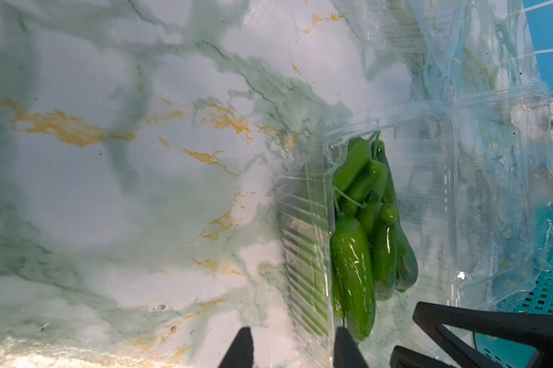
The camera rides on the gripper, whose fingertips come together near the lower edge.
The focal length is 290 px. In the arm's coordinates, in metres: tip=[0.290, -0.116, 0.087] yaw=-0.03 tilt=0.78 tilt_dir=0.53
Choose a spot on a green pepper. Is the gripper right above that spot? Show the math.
Green pepper: pixel (349, 241)
Where the gripper would land: (195, 272)
Gap right in the picture ≈ 0.078 m
Gap up in the picture ≈ 0.010 m
Picture right, in the arm's axes = (cos(yaw), sin(yaw)) = (cos(-0.03), sin(-0.03)) = (1.000, -0.030)
Picture up, in the arm's axes = (-sin(yaw), cos(yaw)) = (0.030, 1.000)
Move = gap right · picture right + gap up · picture up = 0.078 · (1.000, -0.030) + 0.010 · (0.030, 1.000) = (0.078, 0.008) m
New position = tip + move = (0.290, -0.116) + (0.078, 0.008) = (0.368, -0.108) m
Length of the move = √(0.078² + 0.008²) = 0.078 m
Lined up (within 0.02 m)? 0.078 ≥ 0.02, so no
